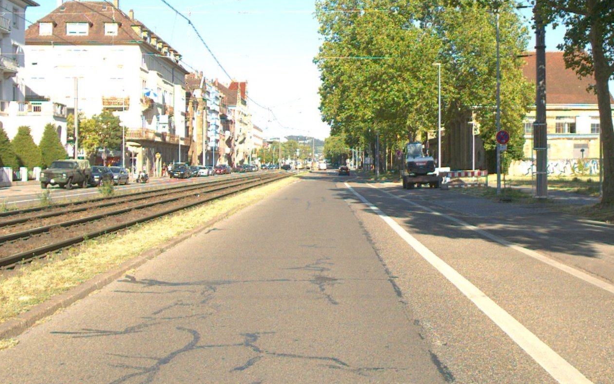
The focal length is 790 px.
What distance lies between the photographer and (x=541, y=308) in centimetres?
874

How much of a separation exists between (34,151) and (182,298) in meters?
58.3

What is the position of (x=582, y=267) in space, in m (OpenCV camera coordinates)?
(4.39, 1.15, 12.48)

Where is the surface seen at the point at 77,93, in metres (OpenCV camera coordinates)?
(-22.80, -9.33, 79.00)

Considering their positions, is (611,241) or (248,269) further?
(611,241)

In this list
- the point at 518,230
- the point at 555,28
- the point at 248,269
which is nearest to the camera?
the point at 248,269

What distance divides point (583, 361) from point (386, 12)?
63.6 metres

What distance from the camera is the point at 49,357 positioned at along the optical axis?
636 centimetres

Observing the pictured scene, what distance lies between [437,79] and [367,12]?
10.3 meters

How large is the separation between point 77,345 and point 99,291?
9.12 ft

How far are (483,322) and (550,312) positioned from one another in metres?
1.07

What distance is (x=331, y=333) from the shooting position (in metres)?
7.18

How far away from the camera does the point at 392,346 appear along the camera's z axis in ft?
21.9

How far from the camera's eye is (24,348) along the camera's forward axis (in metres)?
6.59

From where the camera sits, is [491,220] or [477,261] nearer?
[477,261]

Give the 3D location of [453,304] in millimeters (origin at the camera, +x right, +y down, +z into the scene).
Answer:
(1628, 1189, 8743)

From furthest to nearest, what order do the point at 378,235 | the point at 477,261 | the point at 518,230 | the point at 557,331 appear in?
the point at 518,230 → the point at 378,235 → the point at 477,261 → the point at 557,331

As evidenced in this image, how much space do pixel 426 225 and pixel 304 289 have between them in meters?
11.5

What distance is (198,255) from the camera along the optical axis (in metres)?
13.2

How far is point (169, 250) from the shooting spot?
1375 centimetres

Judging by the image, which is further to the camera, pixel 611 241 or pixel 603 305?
pixel 611 241

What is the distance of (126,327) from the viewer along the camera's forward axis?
7.50 m

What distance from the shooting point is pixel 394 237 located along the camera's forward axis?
1701 cm
